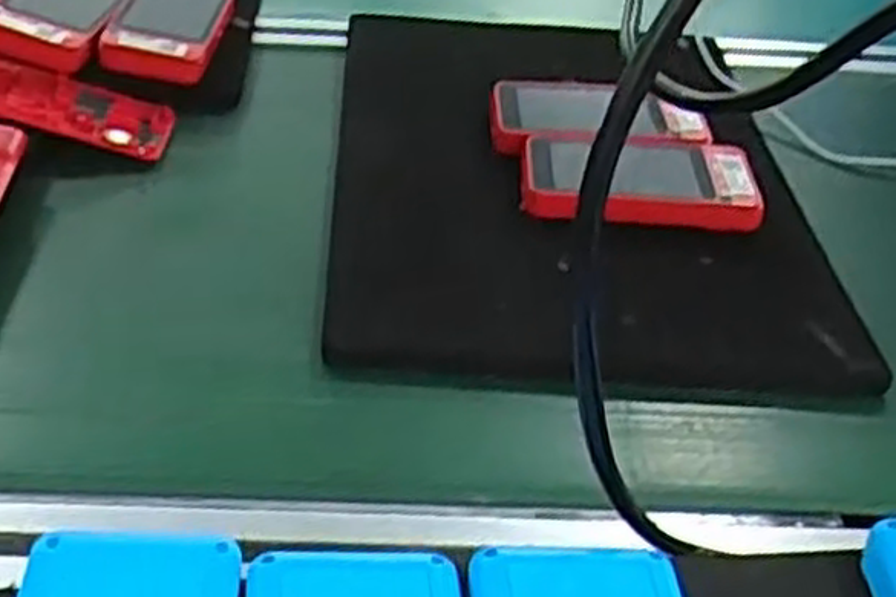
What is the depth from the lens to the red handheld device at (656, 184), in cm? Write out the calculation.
Edges: (519, 178), (760, 191)
Actual size across the view: about 12.8 cm
Size in pixels = sqrt((760 - 519)^2 + (191 - 178)^2) = 241 px
Focal length: about 1100 px
Distance = focal length * actual size / size in pixels = 1100 * 12.8 / 241 = 58.4 cm
